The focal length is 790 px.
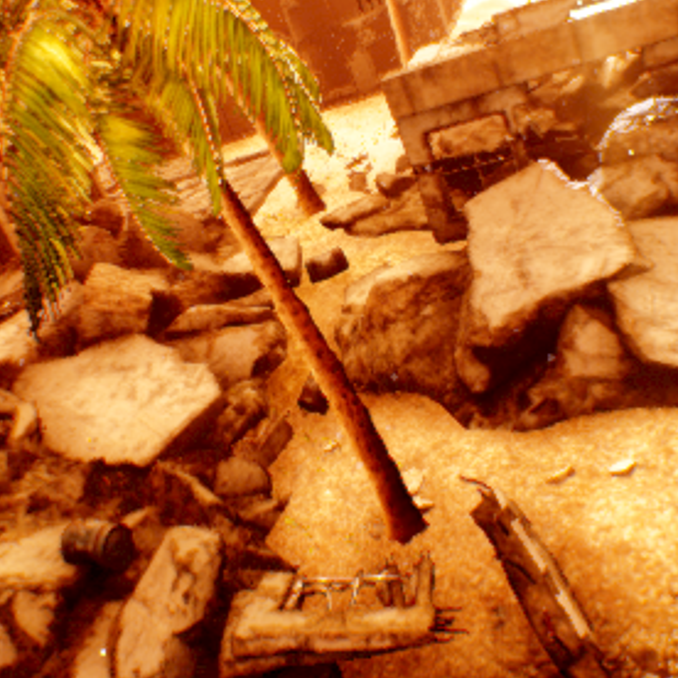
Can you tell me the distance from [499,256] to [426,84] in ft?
10.6

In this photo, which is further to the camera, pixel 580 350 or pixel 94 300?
pixel 94 300

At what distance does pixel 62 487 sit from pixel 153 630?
163 inches

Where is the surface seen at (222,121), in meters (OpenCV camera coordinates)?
(-5.72, -10.75, 37.39)

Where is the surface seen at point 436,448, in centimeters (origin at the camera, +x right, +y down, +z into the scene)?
(131, 142, 1094)

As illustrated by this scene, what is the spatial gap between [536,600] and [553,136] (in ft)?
37.6

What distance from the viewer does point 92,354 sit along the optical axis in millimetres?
14907

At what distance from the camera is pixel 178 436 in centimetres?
1295

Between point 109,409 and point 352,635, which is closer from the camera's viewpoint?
point 352,635

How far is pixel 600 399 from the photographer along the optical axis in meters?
10.0

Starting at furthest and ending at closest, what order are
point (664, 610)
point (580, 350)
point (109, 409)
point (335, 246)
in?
point (335, 246), point (109, 409), point (580, 350), point (664, 610)

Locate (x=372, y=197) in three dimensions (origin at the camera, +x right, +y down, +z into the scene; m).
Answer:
(0.78, -3.47, 18.61)

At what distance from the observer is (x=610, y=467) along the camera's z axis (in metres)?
9.05

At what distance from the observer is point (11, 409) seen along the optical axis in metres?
13.9

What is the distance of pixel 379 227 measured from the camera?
1763cm

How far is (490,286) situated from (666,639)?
5.00 meters

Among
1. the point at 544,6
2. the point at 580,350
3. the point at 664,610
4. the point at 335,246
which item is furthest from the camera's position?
the point at 335,246

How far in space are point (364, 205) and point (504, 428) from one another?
9.06 meters

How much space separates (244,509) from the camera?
1171cm

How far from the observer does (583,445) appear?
9671mm

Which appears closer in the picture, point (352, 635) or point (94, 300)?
point (352, 635)

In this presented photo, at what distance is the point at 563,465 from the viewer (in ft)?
31.0

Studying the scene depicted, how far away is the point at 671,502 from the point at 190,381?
26.9ft
